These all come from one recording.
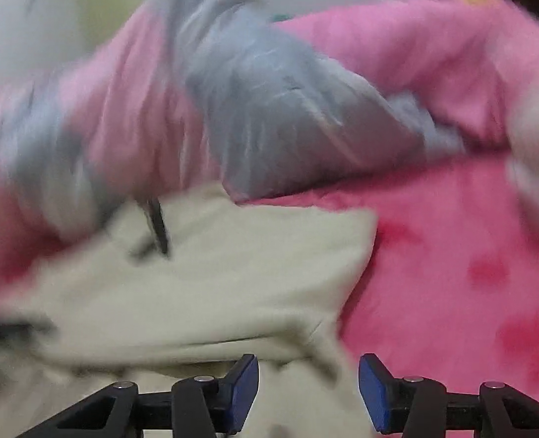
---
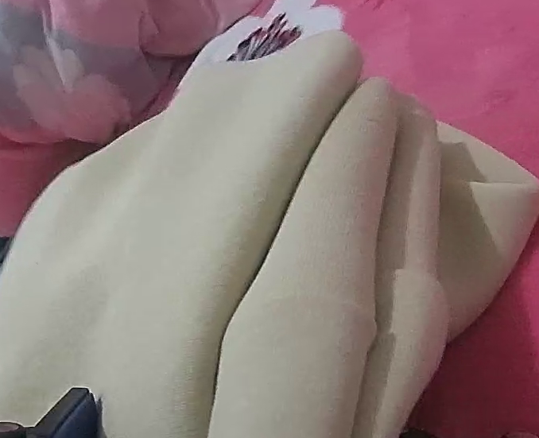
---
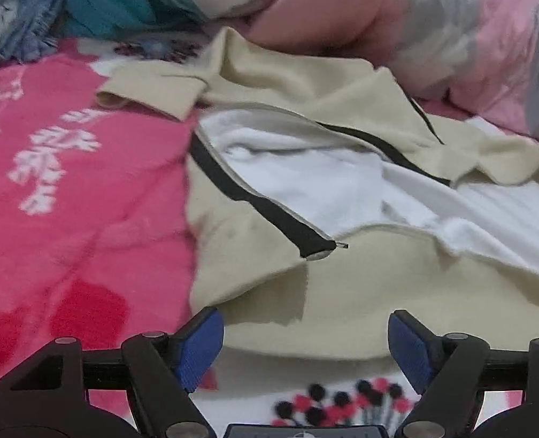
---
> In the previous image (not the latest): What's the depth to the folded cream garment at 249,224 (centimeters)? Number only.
11.6
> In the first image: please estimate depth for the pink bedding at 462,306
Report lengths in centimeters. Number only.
24.9
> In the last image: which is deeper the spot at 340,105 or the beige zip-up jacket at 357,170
spot at 340,105
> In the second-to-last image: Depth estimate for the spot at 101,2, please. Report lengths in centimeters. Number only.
52.2
